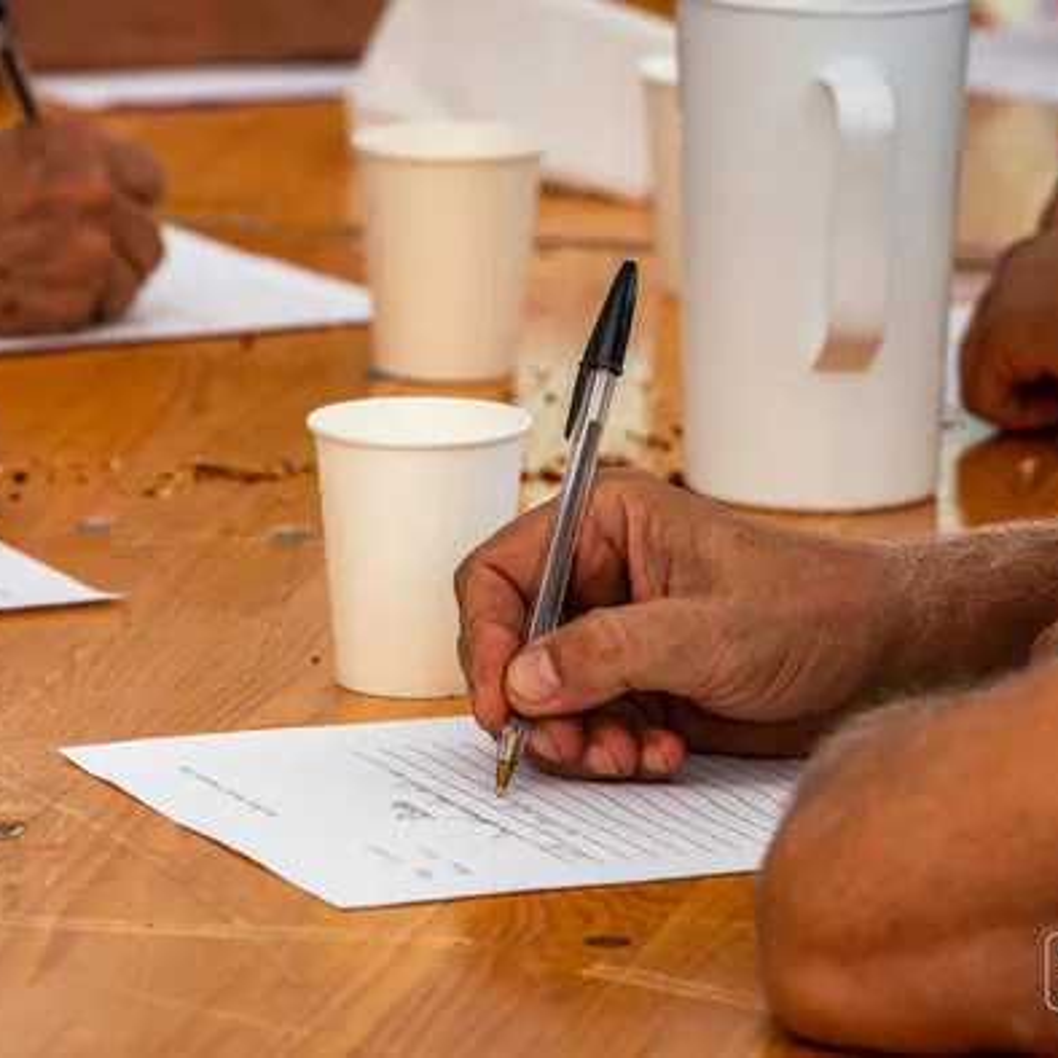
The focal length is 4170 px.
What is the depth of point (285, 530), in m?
1.26
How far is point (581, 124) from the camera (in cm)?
177.0
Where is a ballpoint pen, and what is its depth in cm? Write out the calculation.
Pixel: (575, 482)
Endpoints: (500, 793), (629, 261)
Size in the image = √((629 - 500)² + (793 - 261)²) = 547 px
True size ≈ 13.8 cm
Depth = focal length · true size / size in the image = 4170 · 13.8 / 547 = 105.2 cm
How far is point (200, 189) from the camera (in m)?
1.79
